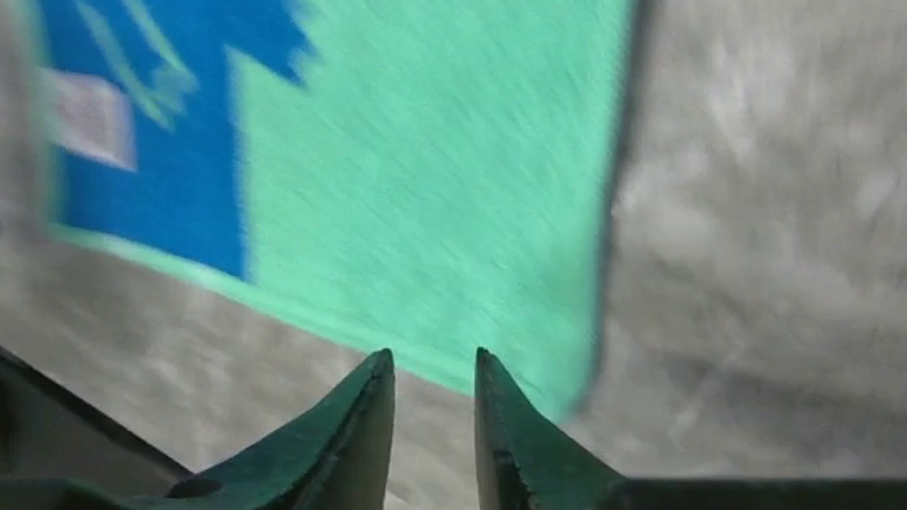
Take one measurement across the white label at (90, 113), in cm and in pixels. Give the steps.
Physical span ~ 3.3 cm
Edge pixels: (88, 77), (94, 159)
Span in pixels = sqrt((94 - 88)**2 + (159 - 77)**2) = 82 px
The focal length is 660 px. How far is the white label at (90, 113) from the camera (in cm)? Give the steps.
Distance from the camera = focal length * physical span / span in pixels = 660 * 3.3 / 82 = 26.6 cm
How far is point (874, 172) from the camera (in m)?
0.136
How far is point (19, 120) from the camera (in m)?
0.301
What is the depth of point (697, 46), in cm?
14.7
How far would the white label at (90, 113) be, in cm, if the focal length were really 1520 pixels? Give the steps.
Distance from the camera = focal length * physical span / span in pixels = 1520 * 3.3 / 82 = 61.2 cm
